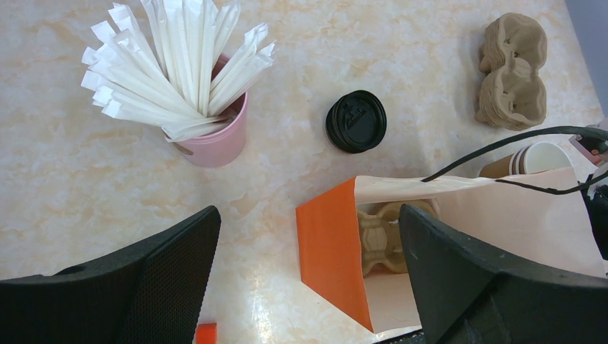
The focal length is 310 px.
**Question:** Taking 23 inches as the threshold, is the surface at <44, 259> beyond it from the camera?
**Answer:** No

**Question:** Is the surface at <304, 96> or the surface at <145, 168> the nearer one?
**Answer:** The surface at <145, 168>

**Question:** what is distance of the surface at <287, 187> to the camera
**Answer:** 19.2 inches

